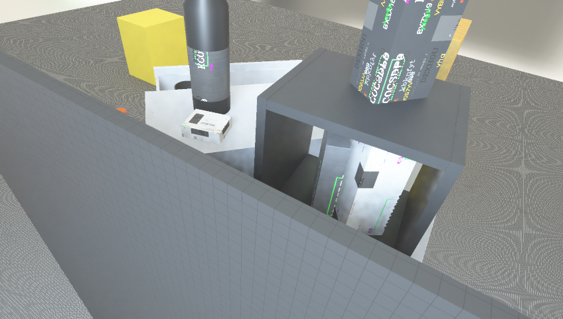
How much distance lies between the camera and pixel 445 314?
0.717 ft

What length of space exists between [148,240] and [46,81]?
23.9cm

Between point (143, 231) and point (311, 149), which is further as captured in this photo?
point (311, 149)

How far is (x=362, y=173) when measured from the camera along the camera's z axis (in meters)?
0.458

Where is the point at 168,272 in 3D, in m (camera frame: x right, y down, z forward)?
(-0.171, 0.171, 0.481)

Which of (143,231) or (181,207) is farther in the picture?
(143,231)

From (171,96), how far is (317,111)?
20.51 inches

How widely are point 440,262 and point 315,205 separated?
1.599 m

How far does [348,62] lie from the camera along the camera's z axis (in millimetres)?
529

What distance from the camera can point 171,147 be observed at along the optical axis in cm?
30.8

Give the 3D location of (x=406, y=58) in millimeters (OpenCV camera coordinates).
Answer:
(155, -125, 394)

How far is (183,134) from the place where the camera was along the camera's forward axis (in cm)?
67.1

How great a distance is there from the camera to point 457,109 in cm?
43.4

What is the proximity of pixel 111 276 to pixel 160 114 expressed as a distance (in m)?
0.373

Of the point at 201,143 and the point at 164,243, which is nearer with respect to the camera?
the point at 164,243

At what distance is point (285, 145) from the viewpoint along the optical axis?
0.548m

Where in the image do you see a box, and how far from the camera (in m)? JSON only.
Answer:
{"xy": [330, 171], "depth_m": 0.499}

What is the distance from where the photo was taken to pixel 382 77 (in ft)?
1.313
